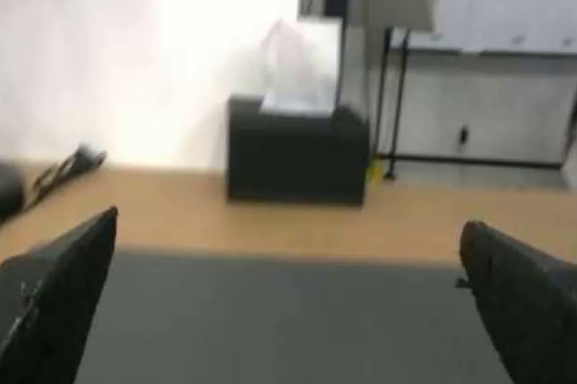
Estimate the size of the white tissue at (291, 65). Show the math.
True span ≈ 10.4 cm
Opposite edges: (266, 64), (339, 68)
Span in pixels = sqrt((339 - 266)^2 + (68 - 64)^2) = 73 px
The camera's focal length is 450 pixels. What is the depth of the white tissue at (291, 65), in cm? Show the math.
Distance from the camera = focal length * true span / span in pixels = 450 * 10.4 / 73 = 64.1 cm
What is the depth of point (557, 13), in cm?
271.9
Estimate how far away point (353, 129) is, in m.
0.624
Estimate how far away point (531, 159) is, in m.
3.152
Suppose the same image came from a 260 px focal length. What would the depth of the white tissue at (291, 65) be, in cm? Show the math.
Distance from the camera = focal length * true span / span in pixels = 260 * 10.4 / 73 = 37.0 cm
